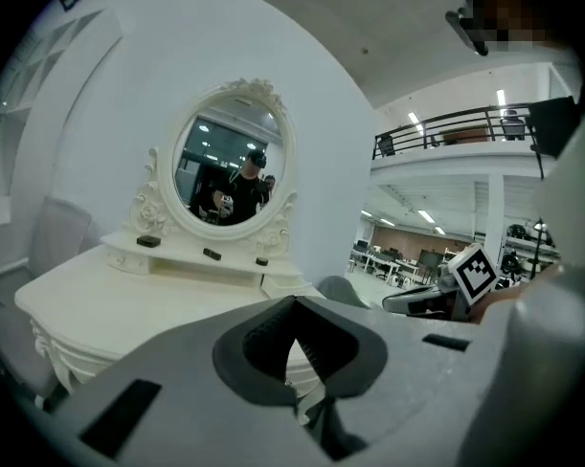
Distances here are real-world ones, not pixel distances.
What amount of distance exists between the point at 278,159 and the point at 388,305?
63.7 centimetres

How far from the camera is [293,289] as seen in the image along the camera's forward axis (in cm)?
46.6

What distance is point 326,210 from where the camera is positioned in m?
0.754

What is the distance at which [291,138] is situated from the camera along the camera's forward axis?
0.567 metres

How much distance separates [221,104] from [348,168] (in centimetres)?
72.2

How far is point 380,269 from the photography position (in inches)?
210.96

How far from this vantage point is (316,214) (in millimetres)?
729

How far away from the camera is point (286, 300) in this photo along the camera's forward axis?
100mm

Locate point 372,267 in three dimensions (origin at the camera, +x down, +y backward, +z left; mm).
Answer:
(1474, -5641, -3421)

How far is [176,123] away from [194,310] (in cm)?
62.5

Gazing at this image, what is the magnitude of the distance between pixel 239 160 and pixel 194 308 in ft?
1.802

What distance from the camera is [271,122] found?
1.750 ft

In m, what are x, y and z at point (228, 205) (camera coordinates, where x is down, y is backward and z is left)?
(-0.114, -0.549, 0.260)

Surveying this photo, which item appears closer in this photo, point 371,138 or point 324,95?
point 324,95

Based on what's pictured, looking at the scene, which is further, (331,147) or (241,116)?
(331,147)

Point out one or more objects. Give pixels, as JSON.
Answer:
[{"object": "mirror shelf", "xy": [203, 257]}, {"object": "tabletop", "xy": [98, 291]}]

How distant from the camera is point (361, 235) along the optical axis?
583.8 centimetres

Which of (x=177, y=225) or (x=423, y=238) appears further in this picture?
(x=423, y=238)
